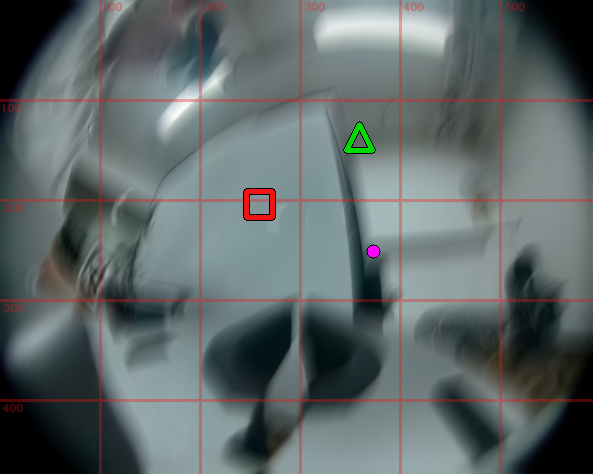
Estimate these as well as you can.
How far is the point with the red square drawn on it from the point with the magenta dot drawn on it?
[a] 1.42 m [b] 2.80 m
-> a
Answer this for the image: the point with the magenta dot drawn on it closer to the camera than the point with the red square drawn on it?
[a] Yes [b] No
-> b
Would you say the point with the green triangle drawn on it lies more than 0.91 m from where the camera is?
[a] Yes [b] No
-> a
